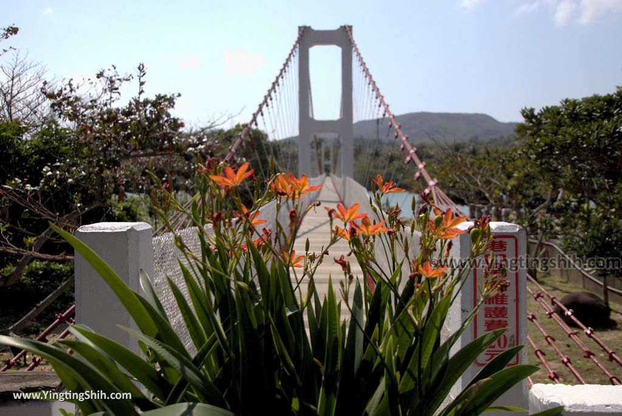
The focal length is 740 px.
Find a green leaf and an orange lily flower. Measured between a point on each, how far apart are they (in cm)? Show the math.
Green leaf: at (183, 368), depth ≈ 103.3 cm
Orange lily flower: at (292, 185), depth ≈ 105.7 cm
Offset in the image plane ≈ 29.7 cm
Depth offset = 105.7 − 103.3 = 2.4 cm
Total distance = √(offset in the image plane² + depth offset²) = √(29.7² + 2.4²) = 29.8 cm
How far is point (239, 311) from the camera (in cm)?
105.2
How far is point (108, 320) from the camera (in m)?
1.203
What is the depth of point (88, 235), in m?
1.197
